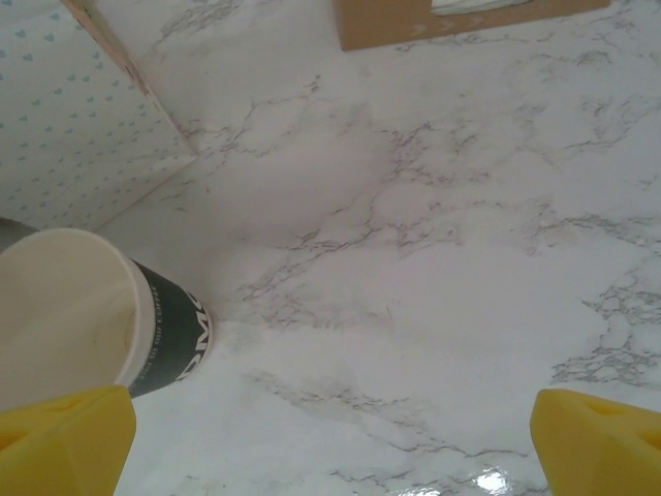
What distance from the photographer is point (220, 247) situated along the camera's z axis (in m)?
0.292

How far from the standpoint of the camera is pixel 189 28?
13.00 inches

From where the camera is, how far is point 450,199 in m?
0.288

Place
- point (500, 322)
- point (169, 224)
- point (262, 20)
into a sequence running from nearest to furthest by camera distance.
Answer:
point (500, 322) < point (169, 224) < point (262, 20)

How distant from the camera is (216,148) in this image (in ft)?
1.009

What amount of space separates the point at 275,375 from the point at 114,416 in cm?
19.2

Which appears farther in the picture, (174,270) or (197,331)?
(174,270)

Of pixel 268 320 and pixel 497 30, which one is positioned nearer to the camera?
pixel 268 320

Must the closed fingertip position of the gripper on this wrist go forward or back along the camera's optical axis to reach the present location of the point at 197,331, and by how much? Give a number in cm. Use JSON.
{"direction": "forward", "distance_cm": 14.6}

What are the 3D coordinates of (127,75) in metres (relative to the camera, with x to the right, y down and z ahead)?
(-0.105, -0.091, 0.209)

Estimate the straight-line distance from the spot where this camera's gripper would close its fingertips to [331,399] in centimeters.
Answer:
18.4

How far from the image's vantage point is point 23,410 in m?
0.077

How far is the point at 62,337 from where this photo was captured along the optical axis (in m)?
0.219

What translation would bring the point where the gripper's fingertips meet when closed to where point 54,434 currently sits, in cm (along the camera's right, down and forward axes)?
(-4.8, -0.5, -2.4)

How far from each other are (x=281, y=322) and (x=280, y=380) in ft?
0.125

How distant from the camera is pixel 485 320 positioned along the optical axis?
27.0 cm

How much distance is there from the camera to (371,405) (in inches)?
10.40

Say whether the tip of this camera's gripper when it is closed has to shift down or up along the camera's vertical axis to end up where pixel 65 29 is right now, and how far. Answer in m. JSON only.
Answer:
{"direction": "up", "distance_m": 0.129}

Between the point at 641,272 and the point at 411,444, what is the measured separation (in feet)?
0.628

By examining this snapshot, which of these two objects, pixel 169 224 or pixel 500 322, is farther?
pixel 169 224

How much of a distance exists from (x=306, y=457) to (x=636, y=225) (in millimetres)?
271

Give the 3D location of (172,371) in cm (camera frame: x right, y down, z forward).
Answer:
(-8.4, 6.4, 21.6)

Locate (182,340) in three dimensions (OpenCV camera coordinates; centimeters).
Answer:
(-7.8, 4.7, 21.4)

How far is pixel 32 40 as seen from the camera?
0.165 meters

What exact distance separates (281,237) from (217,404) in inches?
4.77

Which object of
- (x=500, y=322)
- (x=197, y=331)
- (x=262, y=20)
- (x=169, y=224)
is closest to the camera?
(x=197, y=331)

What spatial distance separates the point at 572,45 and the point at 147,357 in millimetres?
356
